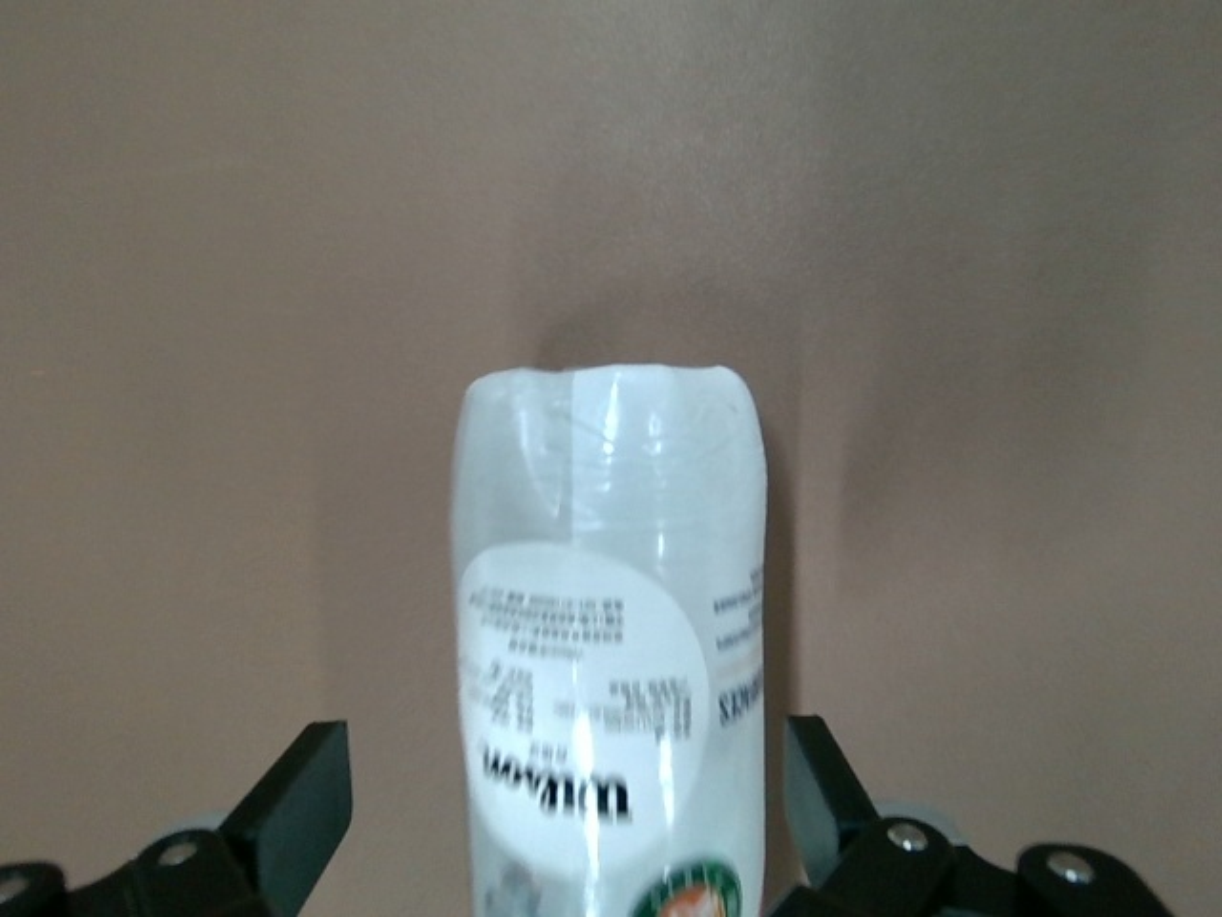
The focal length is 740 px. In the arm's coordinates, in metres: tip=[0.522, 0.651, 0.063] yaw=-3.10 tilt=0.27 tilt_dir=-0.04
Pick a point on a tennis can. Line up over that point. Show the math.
Tennis can: at (611, 652)
Where the gripper would land: (566, 730)
Error right in the picture: about 0.012 m
Error up in the picture: about 0.021 m
Picture right, in the arm's axes = (cos(yaw), sin(yaw)) = (cos(-3.10), sin(-3.10)) = (-0.999, -0.042)
Picture up, in the arm's axes = (-sin(yaw), cos(yaw)) = (0.042, -0.999)
Move = error right * picture right + error up * picture up = 0.012 * (-0.999, -0.042) + 0.021 * (0.042, -0.999) = (-0.011, -0.021) m
Target = tip + move = (0.522, 0.651) + (-0.011, -0.021) = (0.511, 0.630) m
Distance to move = sqrt((-0.011)^2 + (-0.021)^2) = 0.024 m
Lined up to begin with (within 0.02 m)? 0.024 >= 0.02, so no
